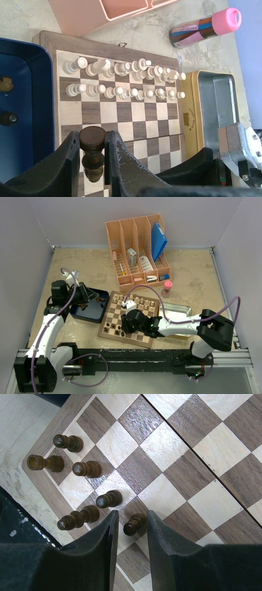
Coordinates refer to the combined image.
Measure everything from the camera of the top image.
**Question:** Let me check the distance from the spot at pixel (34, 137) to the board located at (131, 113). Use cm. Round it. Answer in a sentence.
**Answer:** That's roughly 15 cm.

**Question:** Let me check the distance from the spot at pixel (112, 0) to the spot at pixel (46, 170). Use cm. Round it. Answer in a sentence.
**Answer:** That's roughly 31 cm.

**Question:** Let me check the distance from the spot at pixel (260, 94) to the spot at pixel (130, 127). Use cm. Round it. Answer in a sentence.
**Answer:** That's roughly 61 cm.

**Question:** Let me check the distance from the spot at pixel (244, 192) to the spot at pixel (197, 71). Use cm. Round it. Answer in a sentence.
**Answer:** That's roughly 44 cm.

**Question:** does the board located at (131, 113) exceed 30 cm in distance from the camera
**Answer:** yep

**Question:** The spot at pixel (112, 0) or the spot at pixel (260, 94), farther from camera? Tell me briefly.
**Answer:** The spot at pixel (260, 94), I'd say.

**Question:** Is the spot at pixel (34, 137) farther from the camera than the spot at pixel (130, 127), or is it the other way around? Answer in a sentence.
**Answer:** I think the spot at pixel (130, 127).

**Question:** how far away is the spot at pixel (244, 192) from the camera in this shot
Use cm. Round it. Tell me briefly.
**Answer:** Maybe 3 cm.

